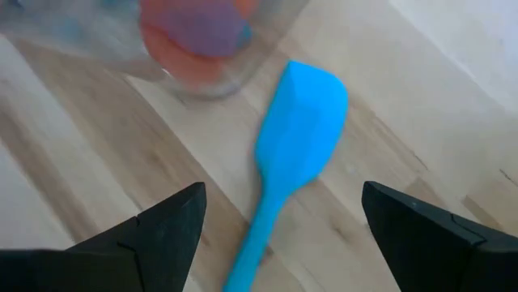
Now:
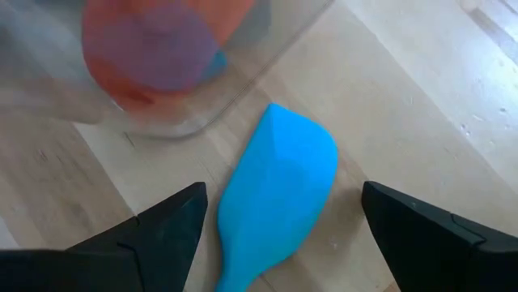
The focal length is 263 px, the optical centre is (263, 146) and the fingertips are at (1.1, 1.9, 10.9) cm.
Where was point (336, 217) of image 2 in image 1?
[351, 149]
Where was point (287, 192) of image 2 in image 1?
[310, 130]
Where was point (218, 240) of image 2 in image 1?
[257, 169]
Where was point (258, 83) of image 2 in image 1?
[278, 45]
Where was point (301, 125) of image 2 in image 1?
[316, 76]
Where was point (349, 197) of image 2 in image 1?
[362, 134]
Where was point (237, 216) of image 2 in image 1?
[271, 150]
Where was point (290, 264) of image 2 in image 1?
[315, 186]
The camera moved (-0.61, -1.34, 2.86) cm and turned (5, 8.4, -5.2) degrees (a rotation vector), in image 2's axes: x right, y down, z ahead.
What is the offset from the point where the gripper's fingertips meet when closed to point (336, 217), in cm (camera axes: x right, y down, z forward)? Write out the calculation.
Match in image 1: (351, 149)
Lens distortion: small
Corrected for the turn = (351, 149) rotated by (-5, -8.4, 5.2) degrees = (309, 178)
Disparity in y = 178 - 217 = -39 px
Pixels from centre = 178 - 146 = 32 px
Depth = (focal length * move down - pixels from centre * move ahead) / disparity = (263 * (-1.34) - 32 * 2.86) / (-39) = (-352.42 - 91.52) / (-39) = -443.94 / (-39) = 11.4 cm
Right of the camera = (x - centre x) * depth / focal length = (336 - 263) * 11.4 / 263 = 3.2 cm
Down from the camera = (y - centre y) * depth / focal length = (217 - 146) * 11.4 / 263 = 3.1 cm
Offset = (right, down, depth) - fingertips = (3.2, 3.1, 11.4) - (1.1, 1.9, 10.9) = (2.1, 1.2, 0.5) cm
If I closed now, would that point be between the fingertips? maybe
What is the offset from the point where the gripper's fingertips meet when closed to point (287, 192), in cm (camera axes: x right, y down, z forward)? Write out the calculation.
Match in image 1: (310, 130)
Lens distortion: small
Corrected for the turn = (310, 130) rotated by (-5, -8.4, 5.2) degrees = (271, 156)
Disparity in y = 156 - 192 = -36 px
Pixels from centre = 156 - 146 = 10 px
Depth = (focal length * move down - pixels from centre * move ahead) / disparity = (263 * (-1.34) - 10 * 2.86) / (-36) = (-352.42 - 28.6) / (-36) = -381.02 / (-36) = 10.6 cm
Right of the camera = (x - centre x) * depth / focal length = (287 - 263) * 10.6 / 263 = 1.0 cm
Down from the camera = (y - centre y) * depth / focal length = (192 - 146) * 10.6 / 263 = 1.9 cm
Offset = (right, down, depth) - fingertips = (1.0, 1.9, 10.6) - (1.1, 1.9, 10.9) = (-0.1, 0.0, -0.3) cm
If I closed now, would that point be between the fingertips? yes
